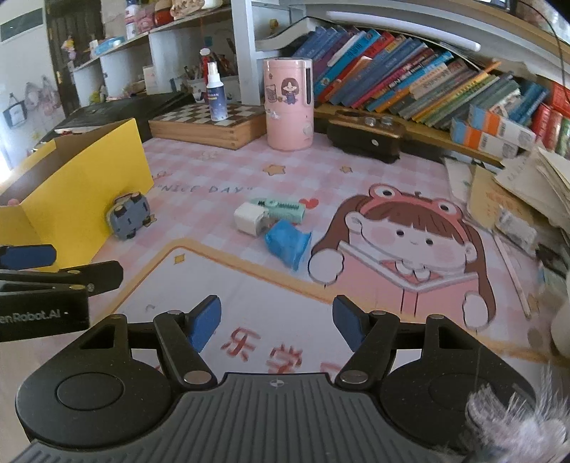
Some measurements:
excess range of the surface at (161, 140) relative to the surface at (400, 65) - 13.7 cm
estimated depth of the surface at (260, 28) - 50.3 cm
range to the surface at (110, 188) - 29.6 cm
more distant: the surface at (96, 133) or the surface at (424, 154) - the surface at (424, 154)
